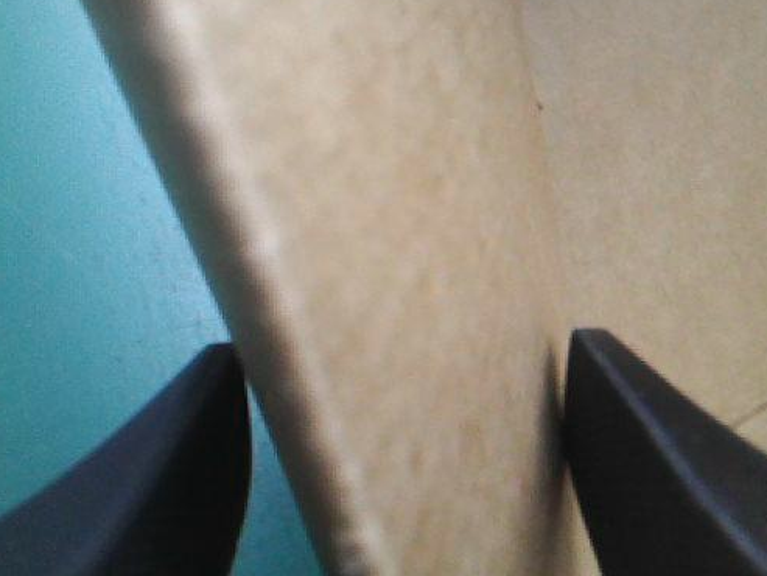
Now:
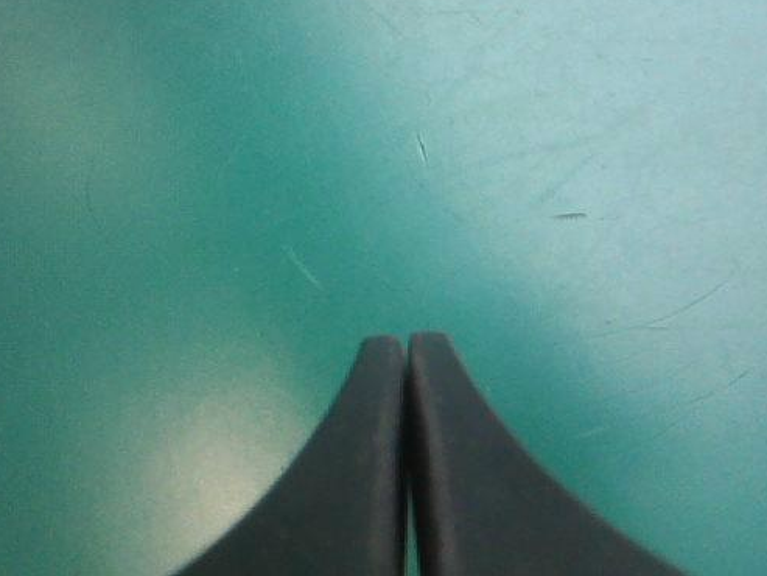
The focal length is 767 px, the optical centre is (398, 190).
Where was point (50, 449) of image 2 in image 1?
out of view
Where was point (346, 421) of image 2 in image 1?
on the gripper
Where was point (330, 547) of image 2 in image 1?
on the gripper
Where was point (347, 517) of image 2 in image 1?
on the gripper
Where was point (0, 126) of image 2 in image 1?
out of view
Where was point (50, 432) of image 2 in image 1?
out of view
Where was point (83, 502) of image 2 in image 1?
out of view
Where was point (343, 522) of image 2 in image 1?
on the gripper
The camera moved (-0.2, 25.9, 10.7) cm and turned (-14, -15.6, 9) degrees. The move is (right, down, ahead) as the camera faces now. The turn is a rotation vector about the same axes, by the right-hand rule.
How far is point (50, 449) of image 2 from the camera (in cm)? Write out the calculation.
In image 1: out of view, so can't triangulate
Estimated depth ≈ 24.8 cm
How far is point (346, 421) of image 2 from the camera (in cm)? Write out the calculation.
In image 1: it moves with the camera, so can't triangulate
Estimated depth ≈ 9.0 cm
